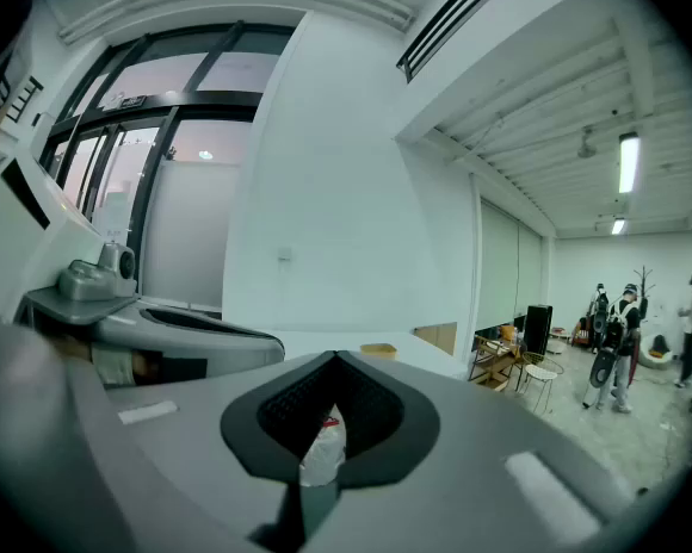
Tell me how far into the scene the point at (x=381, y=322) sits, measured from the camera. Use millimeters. That's 1318 millimeters.
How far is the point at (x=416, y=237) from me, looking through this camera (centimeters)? Looks like 138.0 centimeters.
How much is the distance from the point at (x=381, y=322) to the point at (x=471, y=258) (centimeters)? approx 120.2 centimeters
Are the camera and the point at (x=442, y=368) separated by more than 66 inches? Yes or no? no
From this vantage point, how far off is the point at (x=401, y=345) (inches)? 38.3 inches.
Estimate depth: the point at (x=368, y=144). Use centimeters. Close to 119.3 centimeters.
